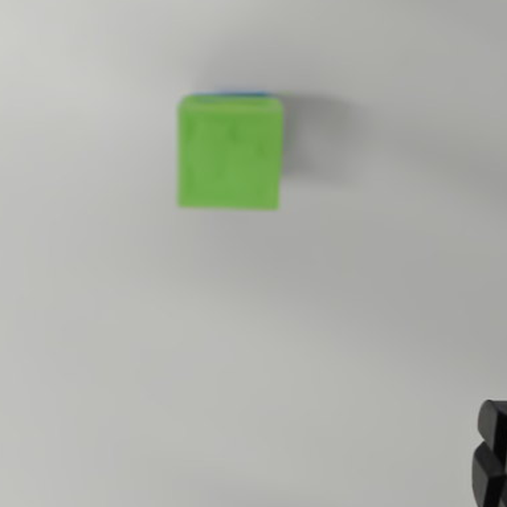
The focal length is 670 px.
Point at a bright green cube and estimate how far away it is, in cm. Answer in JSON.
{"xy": [230, 133], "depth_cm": 34.6}
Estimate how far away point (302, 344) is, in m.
0.492
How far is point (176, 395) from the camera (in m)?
0.507
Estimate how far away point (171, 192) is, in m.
0.463
